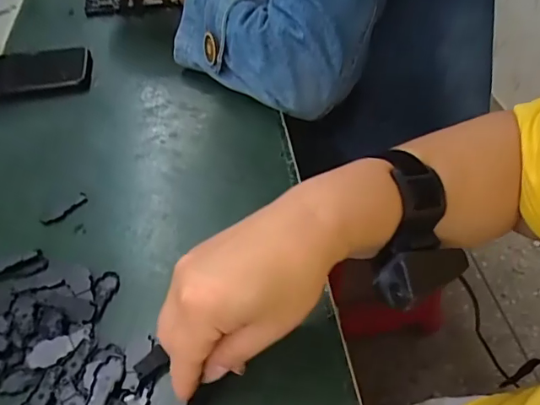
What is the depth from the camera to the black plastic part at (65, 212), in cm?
39.3
